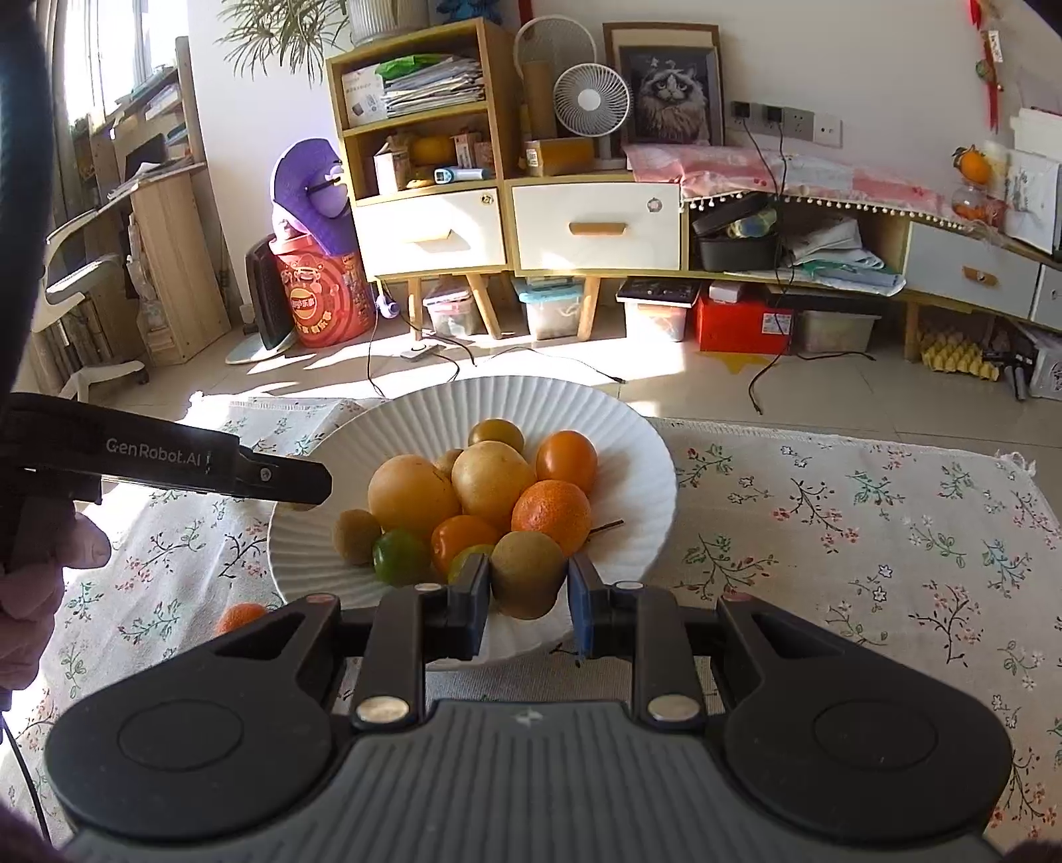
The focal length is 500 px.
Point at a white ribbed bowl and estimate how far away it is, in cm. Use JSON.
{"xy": [636, 490], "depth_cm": 23.4}
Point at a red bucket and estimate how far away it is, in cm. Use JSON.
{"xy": [330, 298], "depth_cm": 125.6}
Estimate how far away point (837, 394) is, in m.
0.89
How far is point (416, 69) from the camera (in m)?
0.80
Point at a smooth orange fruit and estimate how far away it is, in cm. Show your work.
Pixel: (555, 508)
Edges: (522, 496), (589, 530)
Size in pixels = √((589 − 522)² + (530 − 496)²) = 75 px
Actual size ≈ 3.4 cm
Distance = focal length × actual size ÷ size in pixels = 500 × 3.4 ÷ 75 = 22.7 cm
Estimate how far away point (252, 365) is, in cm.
131.9
